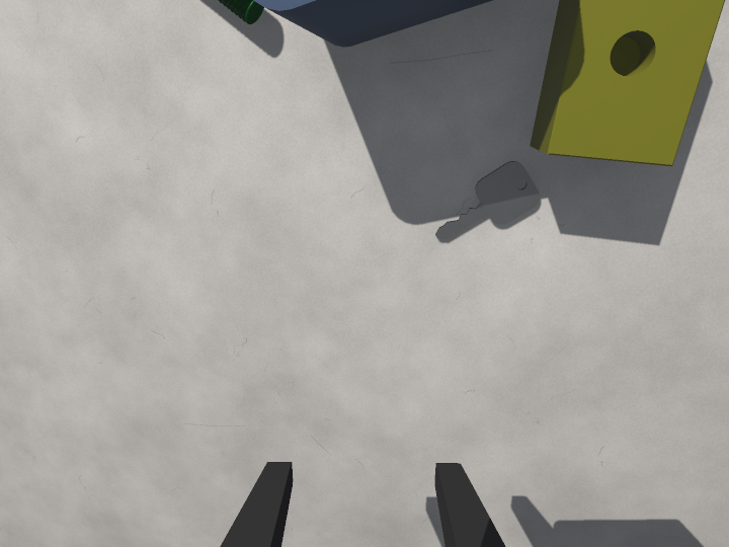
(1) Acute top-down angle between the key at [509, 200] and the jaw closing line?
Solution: 36 degrees.
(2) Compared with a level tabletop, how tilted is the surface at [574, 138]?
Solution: 0 degrees.
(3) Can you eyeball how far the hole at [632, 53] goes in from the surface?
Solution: 0.5 inches.
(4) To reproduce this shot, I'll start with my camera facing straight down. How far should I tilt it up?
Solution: 22 degrees.
